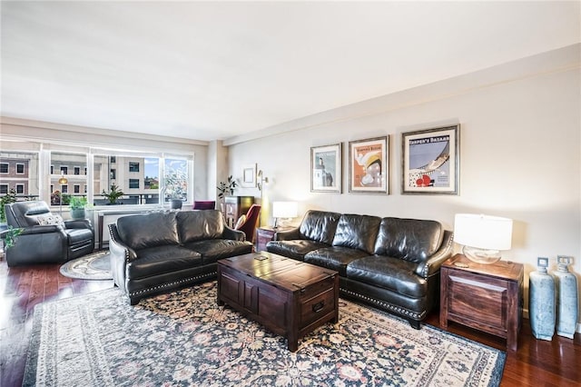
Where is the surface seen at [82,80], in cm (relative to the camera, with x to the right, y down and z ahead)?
(-246, -133, 318)

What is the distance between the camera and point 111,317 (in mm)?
2713

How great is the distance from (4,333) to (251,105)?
3.70 meters

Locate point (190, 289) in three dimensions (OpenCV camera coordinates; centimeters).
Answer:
(-127, 122, 343)

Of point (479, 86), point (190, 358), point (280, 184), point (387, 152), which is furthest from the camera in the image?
point (280, 184)

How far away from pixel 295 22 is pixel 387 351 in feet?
8.83

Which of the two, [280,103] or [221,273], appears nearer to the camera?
[221,273]

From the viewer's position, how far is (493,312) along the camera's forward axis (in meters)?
2.31

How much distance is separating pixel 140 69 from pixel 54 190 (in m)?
4.38

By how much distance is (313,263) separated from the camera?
11.2 ft

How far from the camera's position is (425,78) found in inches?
123

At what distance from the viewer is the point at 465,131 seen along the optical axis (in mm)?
3125

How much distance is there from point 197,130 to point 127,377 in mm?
4988

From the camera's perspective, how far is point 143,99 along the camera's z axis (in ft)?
12.7

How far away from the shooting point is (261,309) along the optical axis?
2461mm

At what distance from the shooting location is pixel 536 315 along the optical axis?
7.76 feet

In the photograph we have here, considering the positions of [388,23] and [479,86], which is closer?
[388,23]

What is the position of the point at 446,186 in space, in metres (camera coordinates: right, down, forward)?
(1.88, -0.08, 3.25)

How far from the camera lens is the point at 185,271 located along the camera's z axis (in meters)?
3.40

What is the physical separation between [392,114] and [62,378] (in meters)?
4.28

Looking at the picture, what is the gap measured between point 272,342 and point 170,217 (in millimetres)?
2684

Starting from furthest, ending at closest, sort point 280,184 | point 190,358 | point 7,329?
point 280,184 → point 7,329 → point 190,358

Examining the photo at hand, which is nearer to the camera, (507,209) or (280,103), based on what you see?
(507,209)
